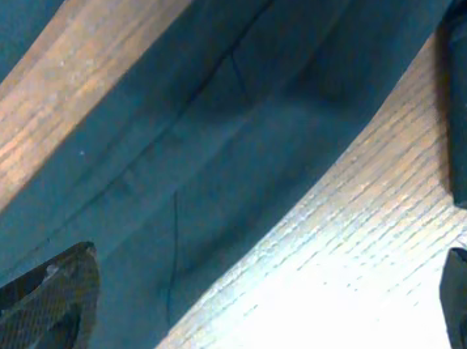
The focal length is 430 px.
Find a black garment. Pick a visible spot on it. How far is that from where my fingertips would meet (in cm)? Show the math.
Where the fingertips would meet: pixel (269, 280), depth ≈ 9.5 cm
Black garment: pixel (220, 127), depth ≈ 19.0 cm
Ahead = object depth - fingertip depth = 19.0 - 9.5 = 9.5 cm
Right of the fingertips ≈ -2.2 cm
Down from the fingertips ≈ -3.4 cm
Total distance = √(ahead² + right² + down²) = √(9.5² + (-2.2)² + (-3.4)²) = 10.3 cm
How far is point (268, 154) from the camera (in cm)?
18.6
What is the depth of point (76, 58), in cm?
20.1
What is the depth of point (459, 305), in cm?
8.6
